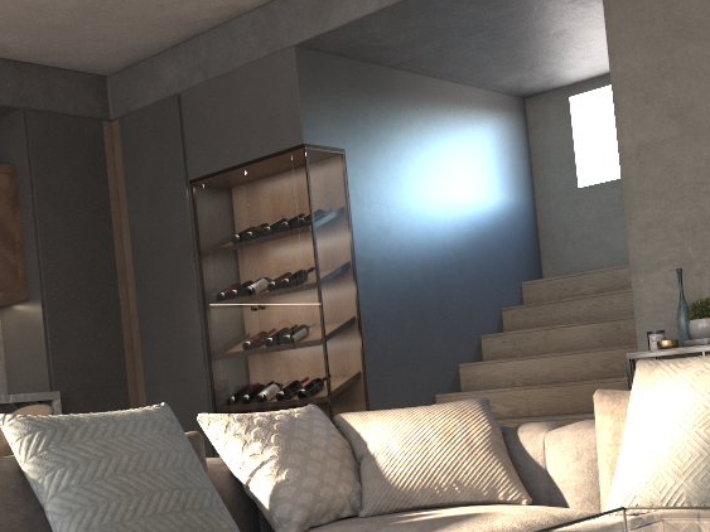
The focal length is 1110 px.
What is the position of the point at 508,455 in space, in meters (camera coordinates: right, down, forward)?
(0.48, 0.59, 3.48)

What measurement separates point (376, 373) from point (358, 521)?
11.3 ft

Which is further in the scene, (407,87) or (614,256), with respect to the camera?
(614,256)

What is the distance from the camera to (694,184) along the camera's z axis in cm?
570

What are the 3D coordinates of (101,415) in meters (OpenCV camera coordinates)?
(-0.65, 0.38, 2.79)

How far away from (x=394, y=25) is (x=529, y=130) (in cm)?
221

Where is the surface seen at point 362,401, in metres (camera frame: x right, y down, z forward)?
(0.04, 0.79, 6.46)

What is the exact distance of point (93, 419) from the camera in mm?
2751

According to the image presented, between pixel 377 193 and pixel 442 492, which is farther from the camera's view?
pixel 377 193

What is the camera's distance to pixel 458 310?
24.0ft

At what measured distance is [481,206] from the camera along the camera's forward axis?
768 centimetres

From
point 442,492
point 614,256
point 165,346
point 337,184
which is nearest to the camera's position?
point 442,492

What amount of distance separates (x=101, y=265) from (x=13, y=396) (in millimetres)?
1162

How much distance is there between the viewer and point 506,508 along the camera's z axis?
3.18m

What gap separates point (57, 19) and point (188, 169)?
1.19 metres

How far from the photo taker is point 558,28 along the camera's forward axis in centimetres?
676

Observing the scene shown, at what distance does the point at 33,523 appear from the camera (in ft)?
8.48

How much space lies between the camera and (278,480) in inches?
124

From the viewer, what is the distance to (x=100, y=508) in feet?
8.27

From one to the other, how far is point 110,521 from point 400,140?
4860 mm

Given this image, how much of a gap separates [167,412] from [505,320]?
497 cm

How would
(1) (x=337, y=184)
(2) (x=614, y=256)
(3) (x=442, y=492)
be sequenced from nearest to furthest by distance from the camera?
(3) (x=442, y=492), (1) (x=337, y=184), (2) (x=614, y=256)

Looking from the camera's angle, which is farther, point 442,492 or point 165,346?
point 165,346
